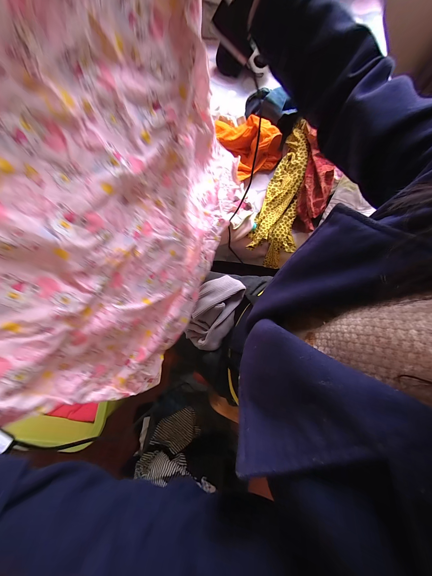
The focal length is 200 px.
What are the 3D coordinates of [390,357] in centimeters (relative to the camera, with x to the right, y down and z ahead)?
(12.0, 4.8, 14.1)

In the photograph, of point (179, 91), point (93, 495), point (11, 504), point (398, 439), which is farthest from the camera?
point (179, 91)

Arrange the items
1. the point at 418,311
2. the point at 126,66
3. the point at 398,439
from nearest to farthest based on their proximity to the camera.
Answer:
1. the point at 398,439
2. the point at 418,311
3. the point at 126,66

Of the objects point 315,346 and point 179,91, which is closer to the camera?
point 315,346

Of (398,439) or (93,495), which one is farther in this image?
(93,495)

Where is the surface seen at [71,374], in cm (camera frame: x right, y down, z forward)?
(-22.5, 13.5, 31.8)

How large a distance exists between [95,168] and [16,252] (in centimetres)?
13.5

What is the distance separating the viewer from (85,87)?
236 millimetres

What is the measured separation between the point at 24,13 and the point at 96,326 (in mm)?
328

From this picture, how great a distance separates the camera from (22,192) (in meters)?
0.22

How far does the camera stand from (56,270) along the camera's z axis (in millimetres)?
256

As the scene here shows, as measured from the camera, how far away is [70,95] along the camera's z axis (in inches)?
8.90

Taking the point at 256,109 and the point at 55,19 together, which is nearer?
the point at 55,19

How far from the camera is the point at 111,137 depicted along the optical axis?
266 millimetres

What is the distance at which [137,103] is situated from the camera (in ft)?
0.91

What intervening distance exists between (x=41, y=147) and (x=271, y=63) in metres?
0.34

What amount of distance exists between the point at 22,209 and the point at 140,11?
0.911 ft

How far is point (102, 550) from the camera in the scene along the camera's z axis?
163mm

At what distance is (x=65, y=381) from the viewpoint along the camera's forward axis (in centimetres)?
30.9

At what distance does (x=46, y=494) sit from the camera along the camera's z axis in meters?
0.18

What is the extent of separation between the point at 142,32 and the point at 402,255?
1.274 feet

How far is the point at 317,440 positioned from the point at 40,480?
0.25 metres

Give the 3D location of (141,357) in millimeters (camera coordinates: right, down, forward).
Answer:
(-149, 138, 407)
